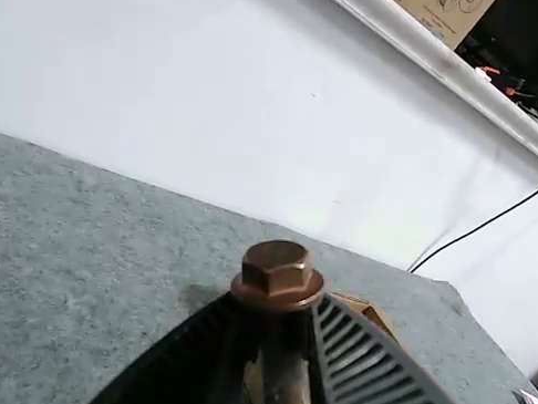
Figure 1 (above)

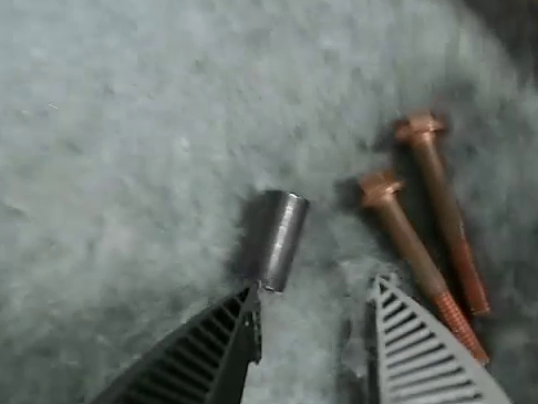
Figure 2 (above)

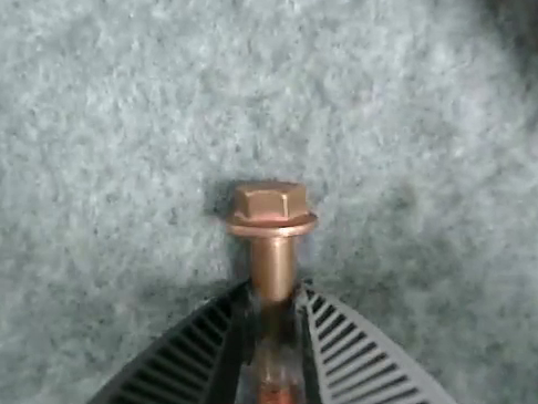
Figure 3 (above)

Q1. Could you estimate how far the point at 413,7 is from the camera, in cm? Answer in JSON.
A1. {"estimate_cm": 11.3}

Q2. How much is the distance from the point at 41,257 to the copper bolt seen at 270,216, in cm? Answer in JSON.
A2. {"estimate_cm": 6.2}

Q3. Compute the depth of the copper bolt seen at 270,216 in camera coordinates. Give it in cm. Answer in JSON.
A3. {"estimate_cm": 10.7}

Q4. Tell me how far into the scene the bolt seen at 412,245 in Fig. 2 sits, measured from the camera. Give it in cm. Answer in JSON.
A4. {"estimate_cm": 18.0}

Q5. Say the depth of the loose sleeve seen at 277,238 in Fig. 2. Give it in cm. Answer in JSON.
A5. {"estimate_cm": 18.4}

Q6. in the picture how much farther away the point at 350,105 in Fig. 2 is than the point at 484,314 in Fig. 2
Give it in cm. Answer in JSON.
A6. {"estimate_cm": 3.2}

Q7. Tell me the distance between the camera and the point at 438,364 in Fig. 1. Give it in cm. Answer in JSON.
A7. {"estimate_cm": 53.2}

